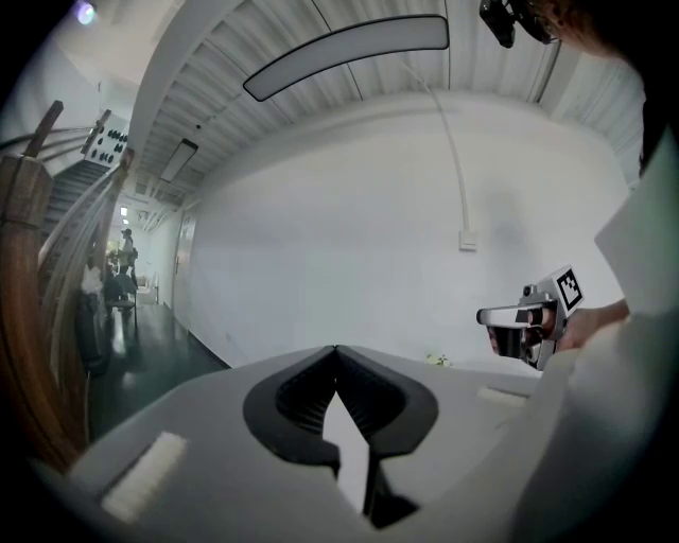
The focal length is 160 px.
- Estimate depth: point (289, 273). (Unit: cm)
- 107.5 cm.
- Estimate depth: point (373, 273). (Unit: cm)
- 84.3 cm.
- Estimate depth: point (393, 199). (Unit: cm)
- 83.6 cm.
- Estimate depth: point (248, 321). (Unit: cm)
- 121.0 cm.
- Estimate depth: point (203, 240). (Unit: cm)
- 175.6 cm.
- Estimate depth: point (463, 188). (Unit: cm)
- 68.2 cm.
